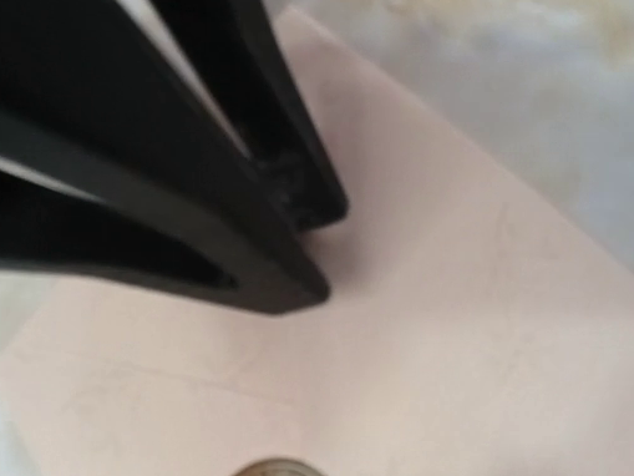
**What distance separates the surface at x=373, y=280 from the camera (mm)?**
about 111 mm

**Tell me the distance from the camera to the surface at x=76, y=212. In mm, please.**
about 94 mm

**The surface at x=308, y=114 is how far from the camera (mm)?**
about 99 mm

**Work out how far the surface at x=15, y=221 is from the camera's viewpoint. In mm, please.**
about 89 mm

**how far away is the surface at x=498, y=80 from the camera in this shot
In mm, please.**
about 111 mm

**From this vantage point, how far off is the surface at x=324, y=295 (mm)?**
about 101 mm

